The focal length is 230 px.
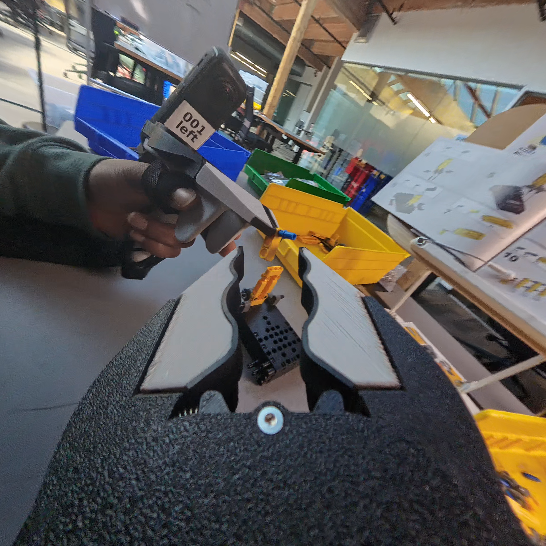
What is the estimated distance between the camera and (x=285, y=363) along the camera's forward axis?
233 millimetres

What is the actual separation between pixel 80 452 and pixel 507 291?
1.173ft

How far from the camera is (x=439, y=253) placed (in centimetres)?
28.2

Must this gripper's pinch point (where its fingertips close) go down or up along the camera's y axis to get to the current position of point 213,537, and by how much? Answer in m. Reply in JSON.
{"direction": "down", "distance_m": 0.057}

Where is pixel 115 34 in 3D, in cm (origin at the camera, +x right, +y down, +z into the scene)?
(-144.1, -218.9, 210.1)

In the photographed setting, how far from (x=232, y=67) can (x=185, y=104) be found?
5.1 cm

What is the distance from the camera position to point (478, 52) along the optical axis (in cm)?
316.8

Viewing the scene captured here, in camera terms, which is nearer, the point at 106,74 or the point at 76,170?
the point at 76,170

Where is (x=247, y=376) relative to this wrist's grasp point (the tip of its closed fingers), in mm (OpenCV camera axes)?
(-25, 119, 79)

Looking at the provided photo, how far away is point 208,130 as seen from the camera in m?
0.231

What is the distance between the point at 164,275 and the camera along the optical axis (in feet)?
0.953

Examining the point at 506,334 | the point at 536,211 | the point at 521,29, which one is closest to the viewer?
the point at 536,211

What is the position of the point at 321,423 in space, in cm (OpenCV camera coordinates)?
(1.1, 3.4, 5.1)

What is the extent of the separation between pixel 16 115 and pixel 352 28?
601.5 centimetres

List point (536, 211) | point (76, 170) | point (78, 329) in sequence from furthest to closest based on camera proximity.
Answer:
point (536, 211)
point (76, 170)
point (78, 329)

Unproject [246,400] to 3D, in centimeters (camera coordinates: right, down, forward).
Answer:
(-2.5, 11.8, 21.3)

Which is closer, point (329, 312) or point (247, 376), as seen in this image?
point (329, 312)

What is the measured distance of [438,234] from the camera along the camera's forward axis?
29.2cm

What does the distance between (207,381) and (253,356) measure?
191 millimetres

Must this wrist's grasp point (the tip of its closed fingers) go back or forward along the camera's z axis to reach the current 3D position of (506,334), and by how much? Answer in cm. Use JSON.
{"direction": "forward", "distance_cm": 156.8}

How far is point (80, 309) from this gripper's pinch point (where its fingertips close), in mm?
191

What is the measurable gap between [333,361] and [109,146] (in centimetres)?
52.9

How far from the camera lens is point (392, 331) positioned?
0.260ft

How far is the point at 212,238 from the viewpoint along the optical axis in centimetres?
20.1

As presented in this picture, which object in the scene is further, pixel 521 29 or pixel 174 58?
pixel 521 29

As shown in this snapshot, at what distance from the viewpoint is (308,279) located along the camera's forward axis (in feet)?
0.345

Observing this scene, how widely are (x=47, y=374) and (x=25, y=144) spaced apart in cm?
21.4
